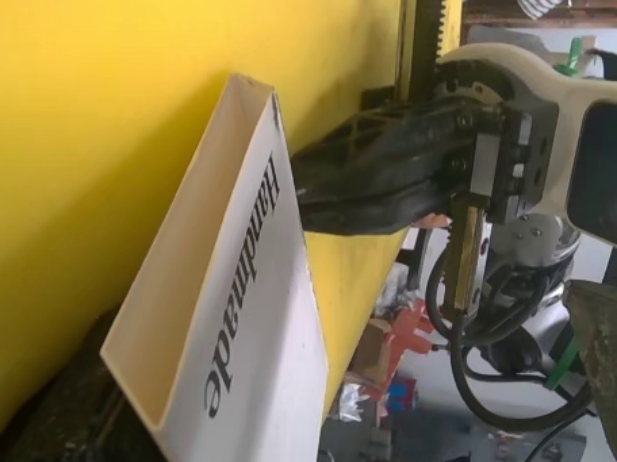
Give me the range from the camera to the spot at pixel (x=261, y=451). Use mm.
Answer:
~84 mm
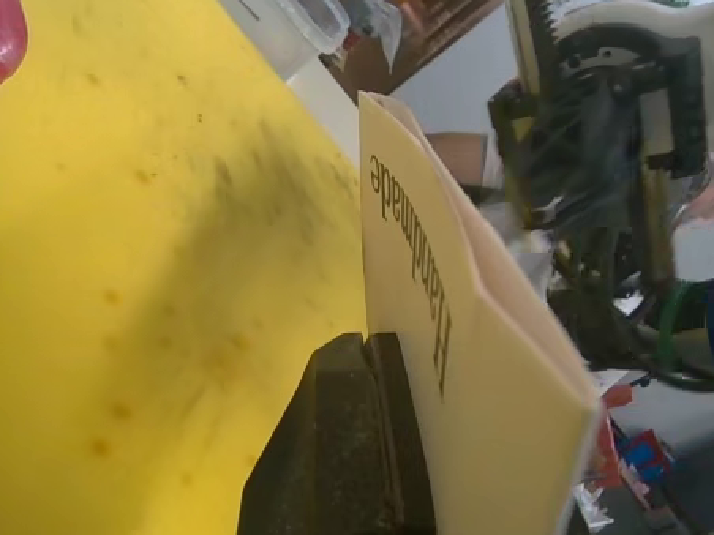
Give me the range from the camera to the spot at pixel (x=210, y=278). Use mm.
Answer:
~255 mm
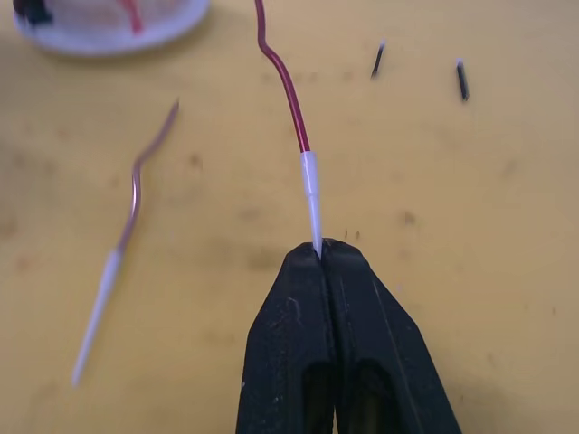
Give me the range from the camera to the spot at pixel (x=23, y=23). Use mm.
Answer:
~212 mm
